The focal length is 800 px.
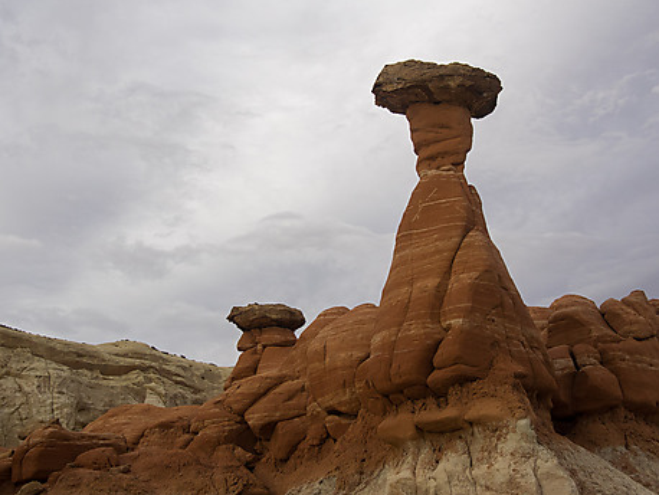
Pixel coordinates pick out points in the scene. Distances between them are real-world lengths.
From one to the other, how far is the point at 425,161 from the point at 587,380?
8.30 m

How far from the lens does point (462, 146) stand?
24.2 m

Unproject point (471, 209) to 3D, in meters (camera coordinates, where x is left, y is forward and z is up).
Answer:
(-3.99, 22.66, 1.08)

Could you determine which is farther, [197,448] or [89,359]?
[89,359]

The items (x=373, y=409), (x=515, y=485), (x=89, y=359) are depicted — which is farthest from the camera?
(x=89, y=359)

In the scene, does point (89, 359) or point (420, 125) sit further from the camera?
point (89, 359)

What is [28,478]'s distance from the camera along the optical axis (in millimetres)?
23464

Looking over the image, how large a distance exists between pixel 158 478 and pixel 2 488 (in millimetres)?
4676

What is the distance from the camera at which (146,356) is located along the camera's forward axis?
2017 inches

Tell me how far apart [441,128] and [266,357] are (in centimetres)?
1377

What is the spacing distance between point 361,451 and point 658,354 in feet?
34.3

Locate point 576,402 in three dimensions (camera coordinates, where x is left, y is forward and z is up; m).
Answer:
(-7.54, 24.68, -4.73)

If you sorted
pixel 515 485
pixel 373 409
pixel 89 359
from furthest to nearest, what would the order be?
pixel 89 359 > pixel 373 409 > pixel 515 485

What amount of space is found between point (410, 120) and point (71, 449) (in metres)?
14.7

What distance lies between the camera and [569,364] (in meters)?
25.2

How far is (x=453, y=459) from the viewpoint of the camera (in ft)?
61.7

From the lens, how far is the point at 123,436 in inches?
1065

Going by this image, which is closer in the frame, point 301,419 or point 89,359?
point 301,419

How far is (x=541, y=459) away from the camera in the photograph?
17665 mm

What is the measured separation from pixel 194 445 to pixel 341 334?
646 centimetres

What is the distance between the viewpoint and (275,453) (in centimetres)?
2564

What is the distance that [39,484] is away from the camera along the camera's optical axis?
23.2 meters

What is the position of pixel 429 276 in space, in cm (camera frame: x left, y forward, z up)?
(-267, 2141, -79)
